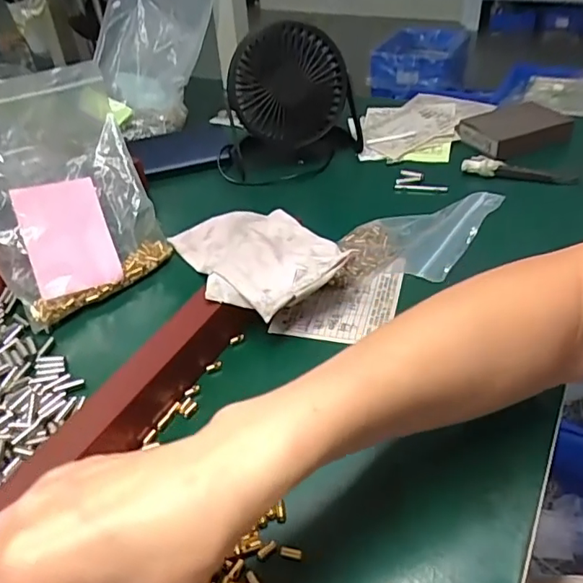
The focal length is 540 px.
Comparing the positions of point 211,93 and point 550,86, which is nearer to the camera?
point 211,93

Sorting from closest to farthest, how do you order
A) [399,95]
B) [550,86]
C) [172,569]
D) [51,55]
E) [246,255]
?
[172,569] → [246,255] → [51,55] → [550,86] → [399,95]

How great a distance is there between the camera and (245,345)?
15.55 inches

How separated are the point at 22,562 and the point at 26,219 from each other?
30.9 centimetres

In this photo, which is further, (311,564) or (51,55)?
(51,55)

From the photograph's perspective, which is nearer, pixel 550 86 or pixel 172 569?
pixel 172 569

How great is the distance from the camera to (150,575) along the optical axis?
0.608ft

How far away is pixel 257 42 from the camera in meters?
0.581

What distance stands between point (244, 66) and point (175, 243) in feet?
0.814

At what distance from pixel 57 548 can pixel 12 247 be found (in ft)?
0.963

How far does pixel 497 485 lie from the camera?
0.291m

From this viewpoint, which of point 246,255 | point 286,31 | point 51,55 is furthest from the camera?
point 51,55

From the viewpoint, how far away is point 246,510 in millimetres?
196

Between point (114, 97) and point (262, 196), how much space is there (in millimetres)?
239

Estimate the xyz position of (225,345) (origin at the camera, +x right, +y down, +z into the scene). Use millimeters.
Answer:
(-49, 40, 399)

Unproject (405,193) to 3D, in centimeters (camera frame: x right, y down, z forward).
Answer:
(11.6, -9.9, 54.7)

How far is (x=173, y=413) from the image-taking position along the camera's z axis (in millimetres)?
349

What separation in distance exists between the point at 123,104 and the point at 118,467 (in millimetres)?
542

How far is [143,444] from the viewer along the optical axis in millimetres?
334

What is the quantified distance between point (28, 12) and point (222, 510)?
795 mm

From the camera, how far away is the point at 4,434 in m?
0.340

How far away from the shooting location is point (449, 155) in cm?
58.1

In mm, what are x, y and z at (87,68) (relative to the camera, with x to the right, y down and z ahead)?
(-168, -184, 444)
